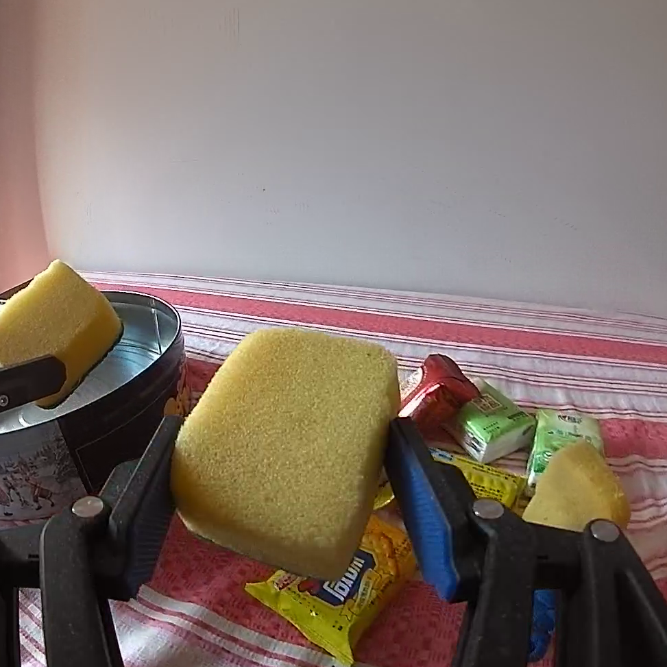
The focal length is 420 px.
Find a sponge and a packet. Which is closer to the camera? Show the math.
Sponge: pixel (278, 454), depth ~ 9.8 cm
Packet: pixel (332, 612), depth ~ 14.9 cm
Depths: 9.8 < 14.9
Closer: sponge
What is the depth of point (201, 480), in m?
0.093
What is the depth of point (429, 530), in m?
0.075
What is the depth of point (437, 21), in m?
0.415
